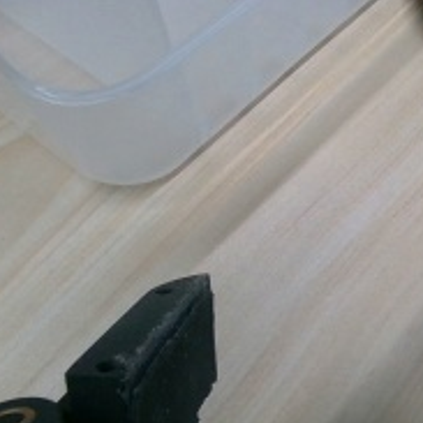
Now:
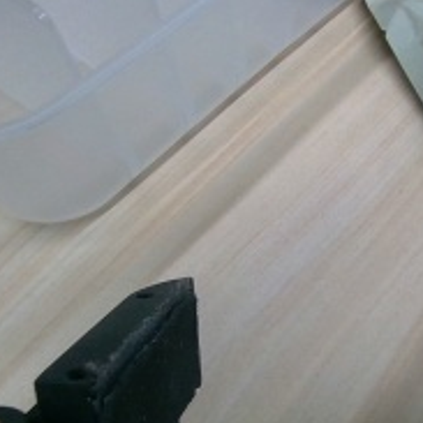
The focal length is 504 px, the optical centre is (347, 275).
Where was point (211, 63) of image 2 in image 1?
[279, 36]
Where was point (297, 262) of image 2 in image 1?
[354, 227]
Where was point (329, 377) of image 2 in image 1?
[388, 334]
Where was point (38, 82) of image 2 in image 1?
[103, 52]
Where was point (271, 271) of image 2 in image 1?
[331, 235]
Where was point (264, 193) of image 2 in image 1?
[322, 162]
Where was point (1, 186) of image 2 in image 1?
[92, 146]
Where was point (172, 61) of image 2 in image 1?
[249, 32]
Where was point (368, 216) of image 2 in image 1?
[420, 186]
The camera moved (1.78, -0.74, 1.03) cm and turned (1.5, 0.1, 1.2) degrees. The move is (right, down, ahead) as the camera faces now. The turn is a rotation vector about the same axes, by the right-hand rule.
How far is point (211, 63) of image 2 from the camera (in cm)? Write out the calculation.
In image 1: (279, 36)
Lens distortion: small
With the camera's turn undone = (279, 36) rotated by (-1.5, -0.1, -1.2) degrees = (274, 53)
Parallax in x = 274 − 211 = 63 px
Pixels from centre = 274 − 347 = -73 px
Depth = (focal length × move right − pixels from centre × move ahead) / parallax = (504 × 1.78 − (-73) × 1.03) / 63 = (897.12 − (-75.19)) / 63 = 972.31 / 63 = 15.4 cm
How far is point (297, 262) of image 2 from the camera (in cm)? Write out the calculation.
In image 1: (354, 227)
Lens distortion: small
With the camera's turn undone = (354, 227) rotated by (-1.5, -0.1, -1.2) degrees = (352, 240)
Parallax in x = 352 − 297 = 55 px
Pixels from centre = 352 − 347 = 5 px
Depth = (focal length × move right − pixels from centre × move ahead) / parallax = (504 × 1.78 − 5 × 1.03) / 55 = (897.12 − 5.15) / 55 = 891.97 / 55 = 16.2 cm
